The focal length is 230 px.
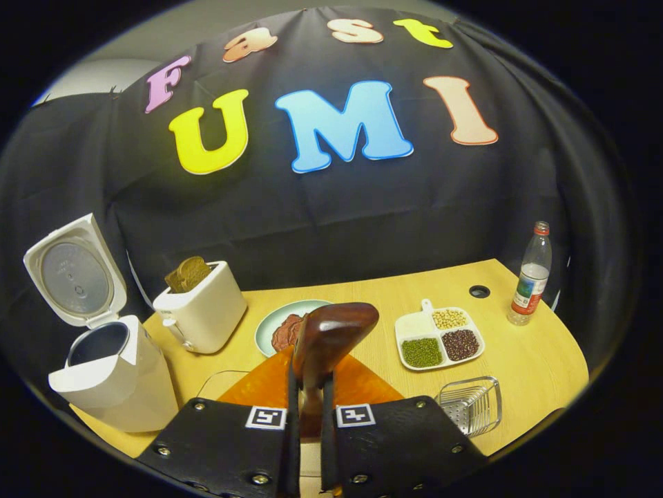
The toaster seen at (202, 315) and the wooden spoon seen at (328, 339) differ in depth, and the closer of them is the wooden spoon.
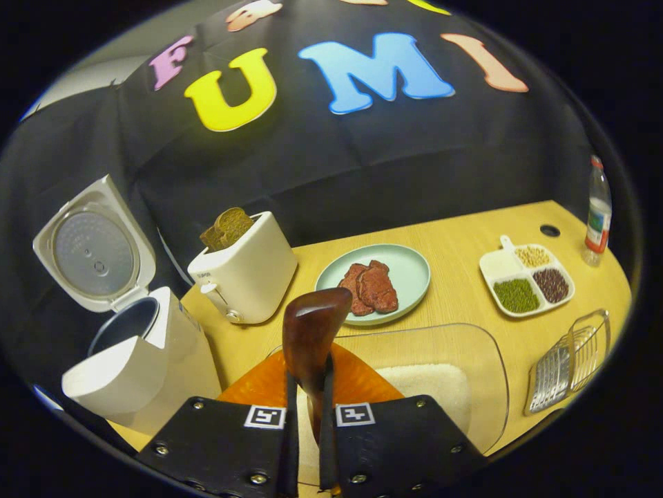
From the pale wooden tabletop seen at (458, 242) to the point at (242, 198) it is 64.5 centimetres.
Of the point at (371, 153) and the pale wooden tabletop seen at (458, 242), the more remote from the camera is the point at (371, 153).
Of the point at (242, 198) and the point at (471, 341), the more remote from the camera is the point at (242, 198).
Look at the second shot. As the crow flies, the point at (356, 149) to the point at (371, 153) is 4.1 centimetres.
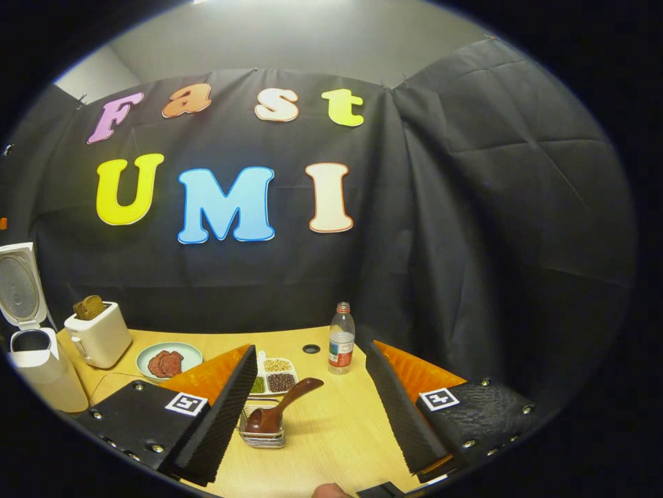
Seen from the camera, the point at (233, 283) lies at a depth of 72.2 centimetres.
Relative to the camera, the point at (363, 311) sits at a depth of 85.8 centimetres.
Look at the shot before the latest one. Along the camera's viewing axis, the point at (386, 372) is 22.1 centimetres out.
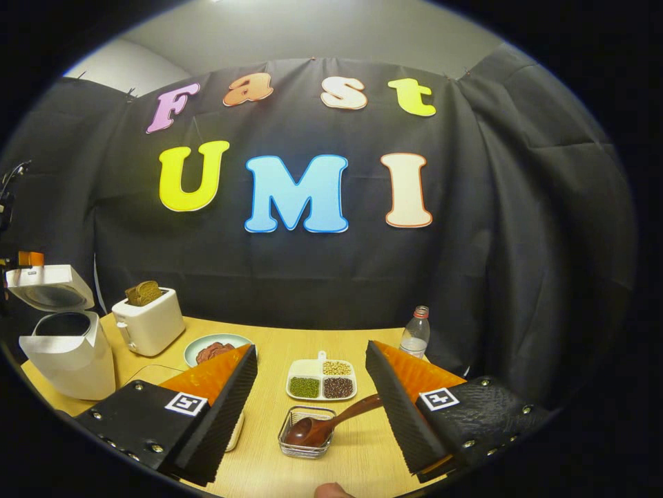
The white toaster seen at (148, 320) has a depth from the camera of 39.8 centimetres.
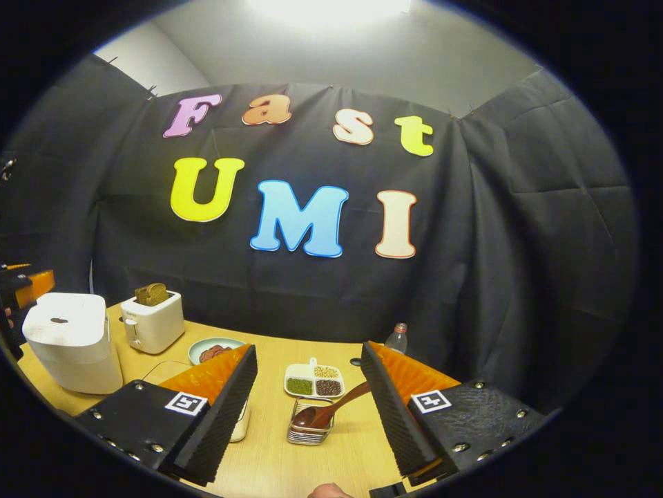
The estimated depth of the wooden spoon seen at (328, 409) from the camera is 28.1 centimetres.
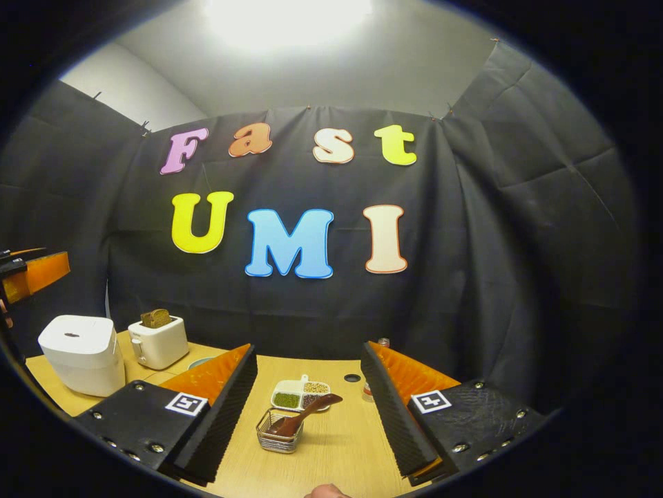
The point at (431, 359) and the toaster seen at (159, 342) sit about 96.5 centimetres from each other.
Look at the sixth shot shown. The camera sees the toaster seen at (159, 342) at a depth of 47.1 centimetres.
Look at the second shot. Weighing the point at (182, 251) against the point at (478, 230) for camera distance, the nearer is the point at (478, 230).
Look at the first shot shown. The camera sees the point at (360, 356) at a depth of 35.6 centimetres.
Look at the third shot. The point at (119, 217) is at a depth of 53.9 centimetres.
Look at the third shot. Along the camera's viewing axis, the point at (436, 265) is 69.1 centimetres out.
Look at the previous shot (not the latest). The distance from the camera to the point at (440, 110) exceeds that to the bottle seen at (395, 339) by 45.3 centimetres.
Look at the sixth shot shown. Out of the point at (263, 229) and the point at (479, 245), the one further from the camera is the point at (263, 229).
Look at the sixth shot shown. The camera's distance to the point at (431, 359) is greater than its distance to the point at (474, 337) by 12.5 centimetres.
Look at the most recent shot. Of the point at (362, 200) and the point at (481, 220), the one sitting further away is the point at (362, 200).
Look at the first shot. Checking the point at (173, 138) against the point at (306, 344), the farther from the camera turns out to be the point at (173, 138).
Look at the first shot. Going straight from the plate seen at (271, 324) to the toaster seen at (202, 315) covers 16.0 centimetres.
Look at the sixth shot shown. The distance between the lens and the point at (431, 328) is 75.5 centimetres.
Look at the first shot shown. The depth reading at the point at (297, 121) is 54.3 centimetres.
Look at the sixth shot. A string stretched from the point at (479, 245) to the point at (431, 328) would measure 39.9 centimetres.
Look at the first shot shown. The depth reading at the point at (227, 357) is 38.5 centimetres.
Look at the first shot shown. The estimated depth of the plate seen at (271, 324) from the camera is 46.8 centimetres.
